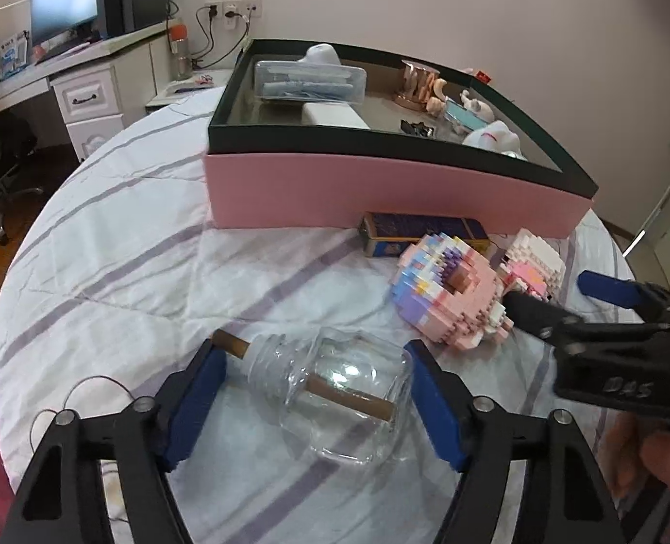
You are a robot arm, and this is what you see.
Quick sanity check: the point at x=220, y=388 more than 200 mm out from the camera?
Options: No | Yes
No
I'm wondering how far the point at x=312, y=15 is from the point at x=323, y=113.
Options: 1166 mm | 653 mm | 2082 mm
1166 mm
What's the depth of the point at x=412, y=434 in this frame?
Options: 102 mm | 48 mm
102 mm
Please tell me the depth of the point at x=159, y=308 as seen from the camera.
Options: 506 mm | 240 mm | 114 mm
114 mm
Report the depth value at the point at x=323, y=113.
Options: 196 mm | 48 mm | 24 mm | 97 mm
196 mm
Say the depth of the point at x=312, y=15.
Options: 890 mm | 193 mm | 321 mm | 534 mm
890 mm
